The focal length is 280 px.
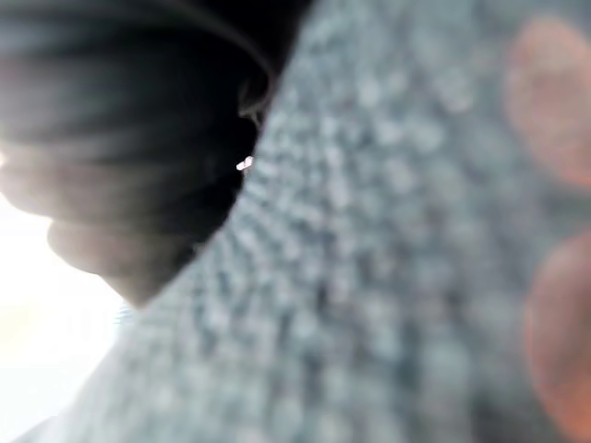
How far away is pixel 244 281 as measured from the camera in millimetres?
38

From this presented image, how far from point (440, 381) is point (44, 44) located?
0.085 m

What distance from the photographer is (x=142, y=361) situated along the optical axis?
3.8 cm

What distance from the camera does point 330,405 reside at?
0.070 metres

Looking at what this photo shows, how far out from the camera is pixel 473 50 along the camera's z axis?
0.058 metres

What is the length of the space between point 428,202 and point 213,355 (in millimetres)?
39

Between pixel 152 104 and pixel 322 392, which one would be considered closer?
pixel 152 104

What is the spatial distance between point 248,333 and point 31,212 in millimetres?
69

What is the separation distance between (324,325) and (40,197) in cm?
6.9

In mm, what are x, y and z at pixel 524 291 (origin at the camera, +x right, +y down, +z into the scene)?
(37, 9, 44)

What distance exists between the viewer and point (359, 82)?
40 millimetres

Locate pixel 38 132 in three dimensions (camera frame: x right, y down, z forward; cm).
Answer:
(-4.5, -1.8, 4.9)

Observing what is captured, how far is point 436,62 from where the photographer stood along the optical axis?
0.117 ft

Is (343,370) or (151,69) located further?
(343,370)

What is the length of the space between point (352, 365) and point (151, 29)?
0.077 meters

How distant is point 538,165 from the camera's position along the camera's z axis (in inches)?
1.25

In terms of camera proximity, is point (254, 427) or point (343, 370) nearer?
point (254, 427)

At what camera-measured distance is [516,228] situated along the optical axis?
52mm

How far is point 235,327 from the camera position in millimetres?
36

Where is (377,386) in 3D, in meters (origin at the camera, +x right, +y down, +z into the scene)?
(0.016, 0.028, 0.051)
